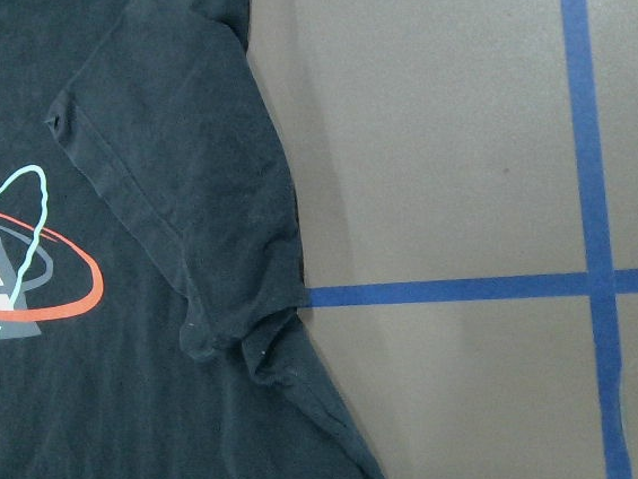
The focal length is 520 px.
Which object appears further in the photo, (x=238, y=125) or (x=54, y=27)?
(x=54, y=27)

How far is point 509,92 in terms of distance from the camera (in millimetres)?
232

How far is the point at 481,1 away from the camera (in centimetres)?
23.6

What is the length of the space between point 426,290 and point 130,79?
7.87 inches

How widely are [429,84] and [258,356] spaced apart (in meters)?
0.15

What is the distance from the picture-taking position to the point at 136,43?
29.1cm

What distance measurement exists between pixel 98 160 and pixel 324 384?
0.599 ft

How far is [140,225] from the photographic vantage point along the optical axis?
11.42 inches

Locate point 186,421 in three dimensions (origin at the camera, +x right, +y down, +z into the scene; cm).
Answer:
(-7.1, 9.7, 28.1)

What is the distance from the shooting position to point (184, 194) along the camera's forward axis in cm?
27.2

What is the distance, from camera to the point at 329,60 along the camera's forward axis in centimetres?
26.0

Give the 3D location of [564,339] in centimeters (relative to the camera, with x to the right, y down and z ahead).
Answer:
(10.5, 4.3, 22.3)

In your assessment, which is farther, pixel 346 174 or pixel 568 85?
pixel 346 174

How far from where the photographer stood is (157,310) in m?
0.29

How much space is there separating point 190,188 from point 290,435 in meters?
0.13

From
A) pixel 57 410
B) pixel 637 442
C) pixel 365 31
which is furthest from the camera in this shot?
pixel 57 410

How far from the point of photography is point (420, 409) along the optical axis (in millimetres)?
243

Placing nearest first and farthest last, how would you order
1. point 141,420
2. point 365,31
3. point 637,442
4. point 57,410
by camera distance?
point 637,442
point 365,31
point 141,420
point 57,410

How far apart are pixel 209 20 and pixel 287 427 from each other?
0.21m

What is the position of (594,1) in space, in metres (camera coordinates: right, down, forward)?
(0.118, -0.102, 0.220)

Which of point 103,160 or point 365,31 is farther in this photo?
point 103,160

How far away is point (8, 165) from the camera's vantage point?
0.33 metres

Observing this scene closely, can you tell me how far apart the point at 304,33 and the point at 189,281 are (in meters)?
0.14
